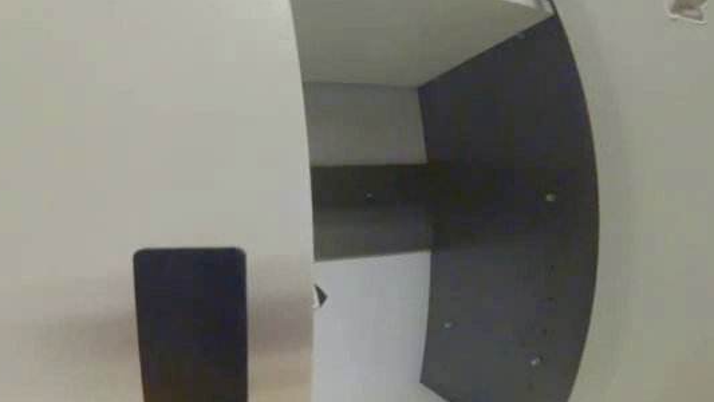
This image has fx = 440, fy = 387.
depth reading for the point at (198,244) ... 0.16m
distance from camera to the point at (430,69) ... 0.48m
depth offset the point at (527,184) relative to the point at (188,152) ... 0.22m
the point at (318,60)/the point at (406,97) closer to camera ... the point at (318,60)
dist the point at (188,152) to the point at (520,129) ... 0.32m
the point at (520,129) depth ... 0.39m
